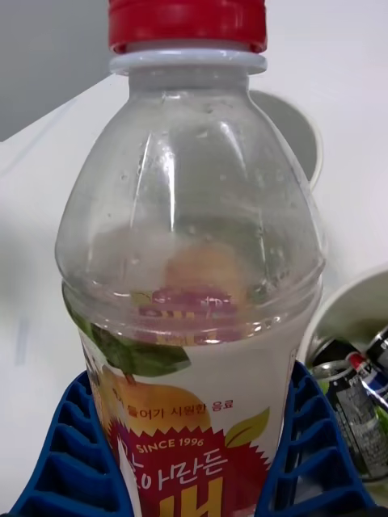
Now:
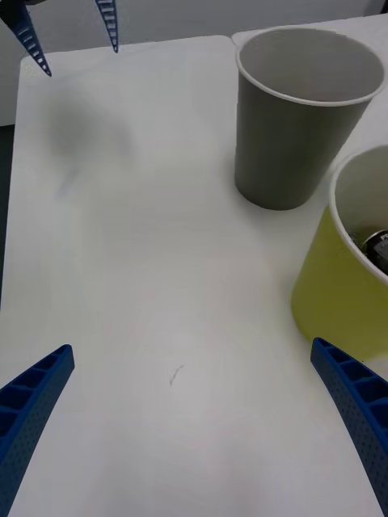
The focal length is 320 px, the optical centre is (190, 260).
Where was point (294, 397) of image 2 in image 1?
out of view
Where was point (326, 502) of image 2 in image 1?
out of view
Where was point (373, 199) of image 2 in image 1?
[356, 311]
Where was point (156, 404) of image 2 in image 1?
out of view
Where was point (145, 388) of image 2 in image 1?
out of view
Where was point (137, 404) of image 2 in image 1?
out of view
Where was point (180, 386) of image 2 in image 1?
out of view
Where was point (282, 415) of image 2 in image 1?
out of view
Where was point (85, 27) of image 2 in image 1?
out of view
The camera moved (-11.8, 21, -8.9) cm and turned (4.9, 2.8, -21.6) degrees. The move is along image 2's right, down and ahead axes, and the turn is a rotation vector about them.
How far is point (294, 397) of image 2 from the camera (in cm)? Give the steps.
In image 1: out of view, so can't triangulate
Depth: about 41.9 cm
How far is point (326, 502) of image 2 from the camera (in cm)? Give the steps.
In image 1: out of view, so can't triangulate
Depth: about 35.8 cm
